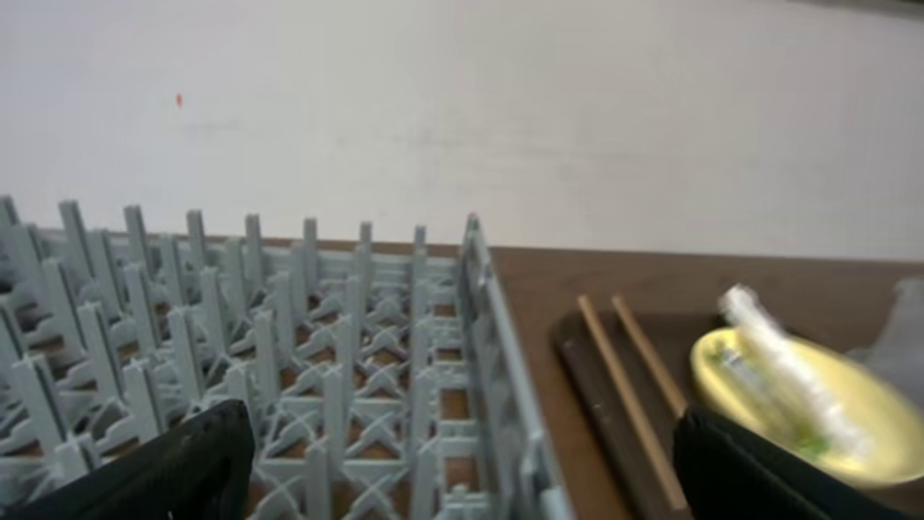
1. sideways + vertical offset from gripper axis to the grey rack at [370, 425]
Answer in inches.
Move 2.6 inches left and 6.8 inches down.
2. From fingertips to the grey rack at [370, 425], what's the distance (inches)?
I estimate 9.8 inches.
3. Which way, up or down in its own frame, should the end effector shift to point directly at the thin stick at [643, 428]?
Shift down.
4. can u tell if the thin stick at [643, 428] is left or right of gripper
right
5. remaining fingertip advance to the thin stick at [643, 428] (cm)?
Around 20.4 centimetres to go.
